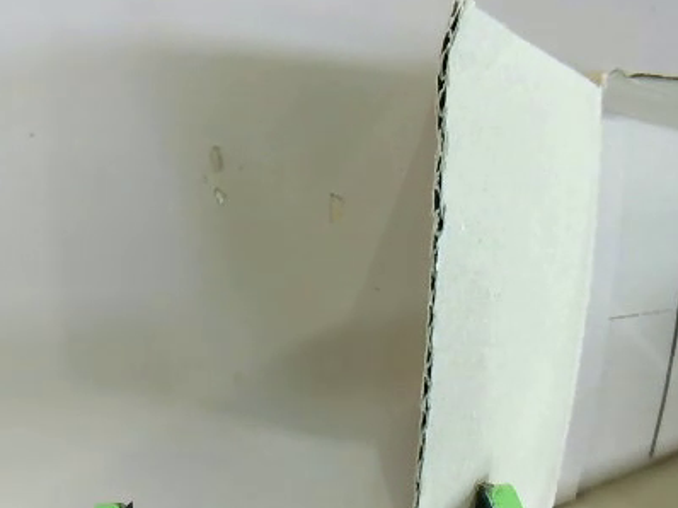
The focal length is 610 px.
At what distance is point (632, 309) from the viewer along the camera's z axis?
1.219 feet

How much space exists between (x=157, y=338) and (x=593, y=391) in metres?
0.27

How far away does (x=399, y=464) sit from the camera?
0.31 metres

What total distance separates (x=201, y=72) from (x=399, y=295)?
13.6 cm

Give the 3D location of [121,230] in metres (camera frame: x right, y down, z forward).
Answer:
(-0.084, -0.010, 0.228)

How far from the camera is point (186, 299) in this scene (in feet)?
0.80

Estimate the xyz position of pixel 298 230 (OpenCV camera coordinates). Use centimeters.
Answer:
(-1.7, -1.0, 26.3)

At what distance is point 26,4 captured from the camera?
0.20 meters

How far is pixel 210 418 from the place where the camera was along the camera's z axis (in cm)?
25.7

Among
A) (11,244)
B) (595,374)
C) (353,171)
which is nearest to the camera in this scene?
(11,244)

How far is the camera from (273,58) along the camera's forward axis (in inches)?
9.72

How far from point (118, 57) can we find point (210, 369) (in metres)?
0.13

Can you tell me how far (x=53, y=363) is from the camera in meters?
0.22

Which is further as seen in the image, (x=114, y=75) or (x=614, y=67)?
(x=614, y=67)

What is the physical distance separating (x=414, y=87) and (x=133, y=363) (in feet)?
0.58

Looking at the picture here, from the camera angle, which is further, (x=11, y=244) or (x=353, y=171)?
(x=353, y=171)

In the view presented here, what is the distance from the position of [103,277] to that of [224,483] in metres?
0.11

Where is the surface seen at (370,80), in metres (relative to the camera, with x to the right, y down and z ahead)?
(0.015, -0.077, 0.269)

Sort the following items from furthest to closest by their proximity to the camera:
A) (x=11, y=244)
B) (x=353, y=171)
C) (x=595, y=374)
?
1. (x=595, y=374)
2. (x=353, y=171)
3. (x=11, y=244)

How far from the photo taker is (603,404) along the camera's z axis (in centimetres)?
37.5

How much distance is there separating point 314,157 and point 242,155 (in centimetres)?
3.2

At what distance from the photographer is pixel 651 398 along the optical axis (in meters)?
0.40
